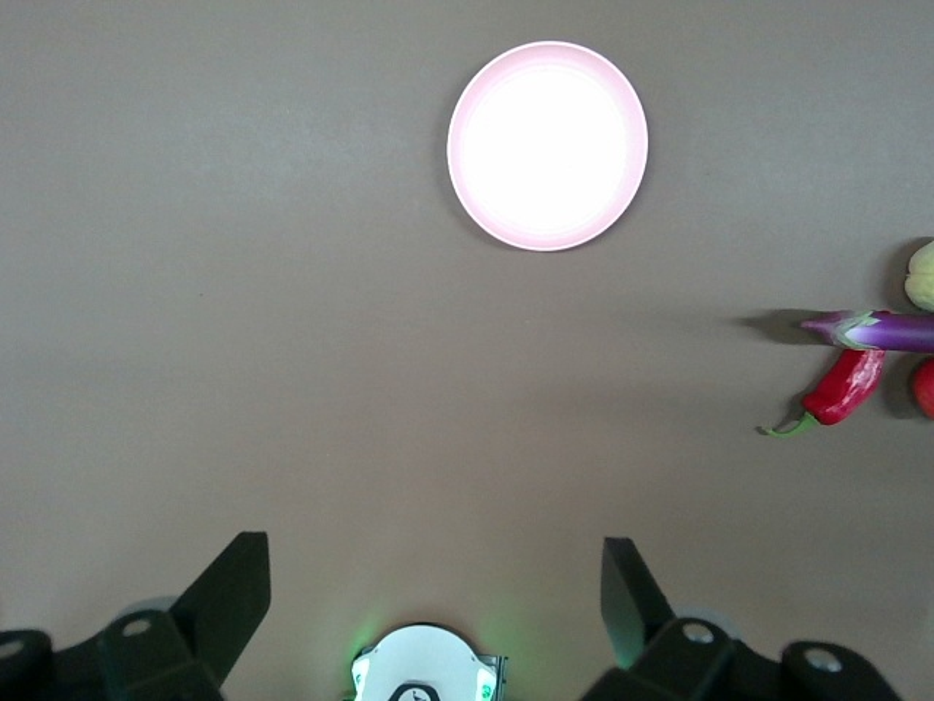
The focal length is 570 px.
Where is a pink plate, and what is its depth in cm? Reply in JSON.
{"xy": [549, 135], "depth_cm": 57.2}
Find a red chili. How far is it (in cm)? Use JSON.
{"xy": [851, 380], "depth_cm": 59.0}
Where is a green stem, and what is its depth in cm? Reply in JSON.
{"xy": [809, 419], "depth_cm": 63.3}
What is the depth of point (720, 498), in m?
0.669
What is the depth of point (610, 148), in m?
0.570
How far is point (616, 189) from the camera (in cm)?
57.4
